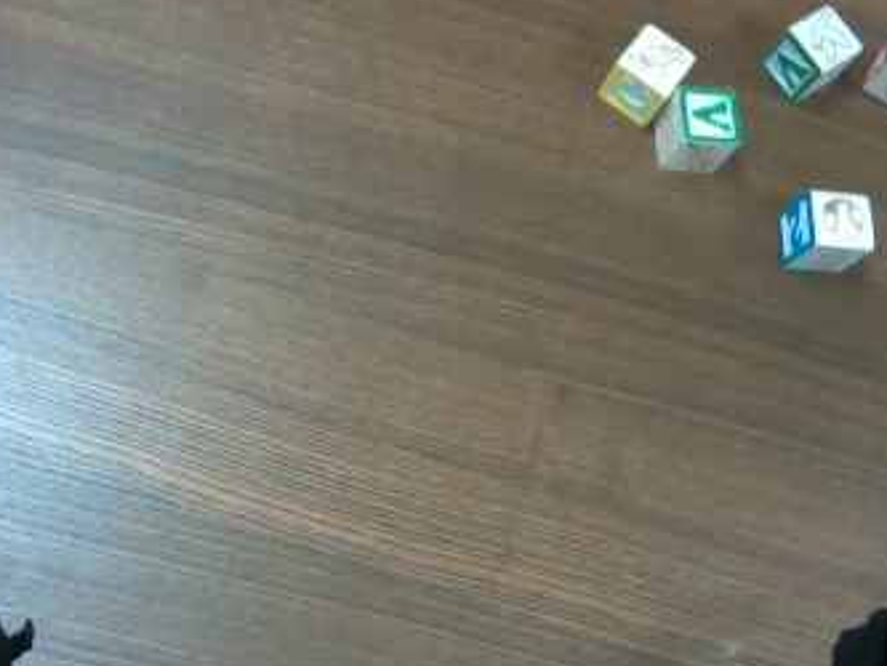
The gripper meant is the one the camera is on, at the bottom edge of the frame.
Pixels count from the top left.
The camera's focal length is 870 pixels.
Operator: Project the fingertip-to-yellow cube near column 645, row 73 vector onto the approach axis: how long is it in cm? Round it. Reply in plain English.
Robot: About 37 cm along the axis.
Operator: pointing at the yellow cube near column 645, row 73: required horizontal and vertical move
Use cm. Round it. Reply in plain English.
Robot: The offset is 10 cm to the right and 1 cm up.
